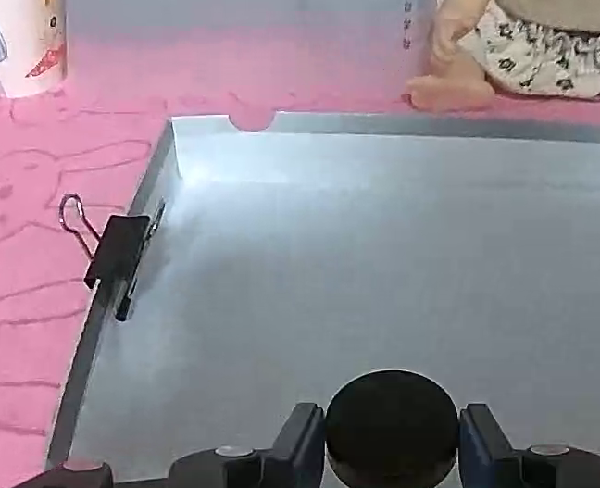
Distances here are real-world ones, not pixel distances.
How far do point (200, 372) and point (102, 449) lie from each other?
4.6 centimetres

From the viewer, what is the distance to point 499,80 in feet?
1.261

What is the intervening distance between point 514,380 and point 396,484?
0.296 ft

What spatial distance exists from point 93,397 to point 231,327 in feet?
0.202

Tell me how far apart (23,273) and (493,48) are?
0.296 metres

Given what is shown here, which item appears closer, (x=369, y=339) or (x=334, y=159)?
(x=369, y=339)

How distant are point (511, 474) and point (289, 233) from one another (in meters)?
0.192

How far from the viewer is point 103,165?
341 millimetres

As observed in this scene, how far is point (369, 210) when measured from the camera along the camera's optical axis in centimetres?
29.3

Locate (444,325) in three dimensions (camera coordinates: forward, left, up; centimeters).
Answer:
(24.3, -5.2, -2.9)

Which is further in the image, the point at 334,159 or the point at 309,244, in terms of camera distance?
the point at 334,159

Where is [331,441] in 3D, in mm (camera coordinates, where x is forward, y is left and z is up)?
(156, -7, -46)

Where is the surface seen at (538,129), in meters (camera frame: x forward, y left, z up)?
(0.297, -0.107, 0.053)

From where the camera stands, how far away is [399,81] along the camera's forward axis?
0.388 m

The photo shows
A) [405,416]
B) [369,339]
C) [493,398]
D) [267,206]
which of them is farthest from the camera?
[267,206]

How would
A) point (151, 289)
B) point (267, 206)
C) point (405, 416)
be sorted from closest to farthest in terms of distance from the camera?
point (405, 416) → point (151, 289) → point (267, 206)

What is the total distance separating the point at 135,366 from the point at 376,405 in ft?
0.326

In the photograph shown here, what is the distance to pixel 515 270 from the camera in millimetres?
264

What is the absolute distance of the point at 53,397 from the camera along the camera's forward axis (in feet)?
0.746

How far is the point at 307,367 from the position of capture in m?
0.231

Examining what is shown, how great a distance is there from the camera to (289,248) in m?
0.276

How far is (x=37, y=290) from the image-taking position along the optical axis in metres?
0.270

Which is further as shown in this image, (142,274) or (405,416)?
(142,274)
